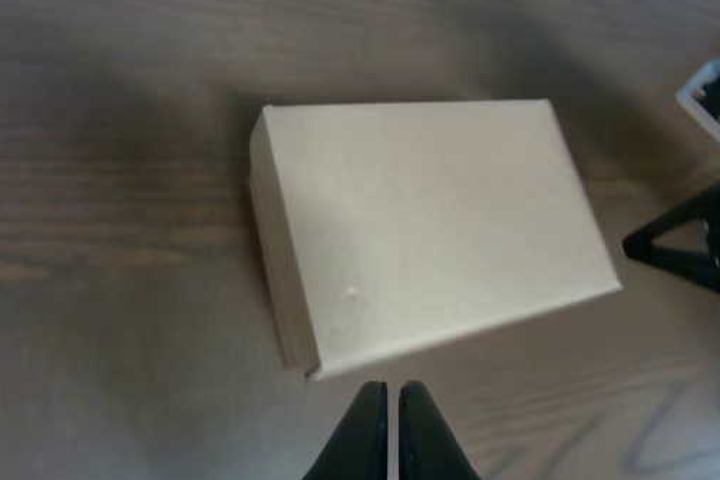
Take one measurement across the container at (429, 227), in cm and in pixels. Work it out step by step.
True span ≈ 13.5 cm
Edges: (386, 103), (456, 338)
Span in pixels = √((456 - 386)² + (338 - 103)²) = 245 px
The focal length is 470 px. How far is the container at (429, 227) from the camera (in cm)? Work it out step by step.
Depth = focal length × true span / span in pixels = 470 × 13.5 / 245 = 25.9 cm
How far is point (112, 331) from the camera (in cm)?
27.1
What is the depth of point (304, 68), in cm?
37.3
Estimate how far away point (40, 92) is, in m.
0.294
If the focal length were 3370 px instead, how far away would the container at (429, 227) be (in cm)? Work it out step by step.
Depth = focal length × true span / span in pixels = 3370 × 13.5 / 245 = 185.7 cm
